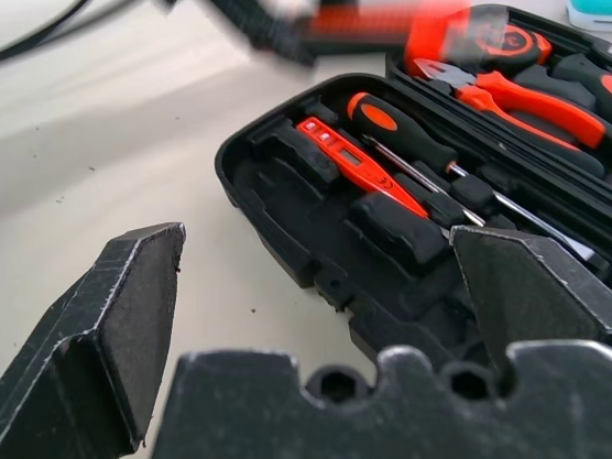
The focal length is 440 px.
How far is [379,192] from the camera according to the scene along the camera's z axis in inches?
9.67

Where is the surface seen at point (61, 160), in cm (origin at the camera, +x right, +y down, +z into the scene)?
(-17.6, -5.0, 30.3)

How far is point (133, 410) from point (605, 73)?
0.346 metres

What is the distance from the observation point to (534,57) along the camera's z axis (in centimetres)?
31.4

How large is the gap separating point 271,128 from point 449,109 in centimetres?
11.5

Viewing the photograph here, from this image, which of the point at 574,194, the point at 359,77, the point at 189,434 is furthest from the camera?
the point at 359,77

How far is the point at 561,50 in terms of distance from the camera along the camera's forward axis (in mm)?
325

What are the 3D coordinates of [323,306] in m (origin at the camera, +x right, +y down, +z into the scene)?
(0.009, 0.041, 0.228)

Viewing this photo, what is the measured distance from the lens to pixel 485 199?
239mm

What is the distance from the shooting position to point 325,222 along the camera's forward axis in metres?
0.249

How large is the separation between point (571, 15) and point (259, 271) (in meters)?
0.359

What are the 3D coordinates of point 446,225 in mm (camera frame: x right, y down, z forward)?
(75, -2, 231)

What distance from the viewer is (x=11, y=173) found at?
296 mm

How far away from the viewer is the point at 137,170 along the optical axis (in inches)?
11.53

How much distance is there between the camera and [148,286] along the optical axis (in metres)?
0.075

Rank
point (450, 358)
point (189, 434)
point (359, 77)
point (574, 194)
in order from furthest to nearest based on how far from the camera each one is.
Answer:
point (359, 77) → point (574, 194) → point (450, 358) → point (189, 434)

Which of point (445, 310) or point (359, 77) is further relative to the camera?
point (359, 77)

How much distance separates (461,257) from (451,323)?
0.386 feet

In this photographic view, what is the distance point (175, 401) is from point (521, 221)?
9.19 inches

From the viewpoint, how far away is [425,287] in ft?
0.724

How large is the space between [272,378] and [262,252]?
201 mm

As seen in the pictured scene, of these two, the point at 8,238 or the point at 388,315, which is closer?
the point at 388,315

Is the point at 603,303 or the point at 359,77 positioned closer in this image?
the point at 603,303
